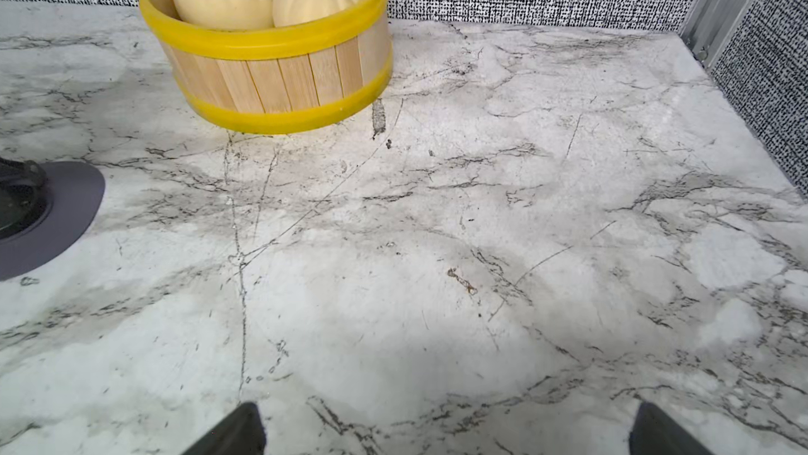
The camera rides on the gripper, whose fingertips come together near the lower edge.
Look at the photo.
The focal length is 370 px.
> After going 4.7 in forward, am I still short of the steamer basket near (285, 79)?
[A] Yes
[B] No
A
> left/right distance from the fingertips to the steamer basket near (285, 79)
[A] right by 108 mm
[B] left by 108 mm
B
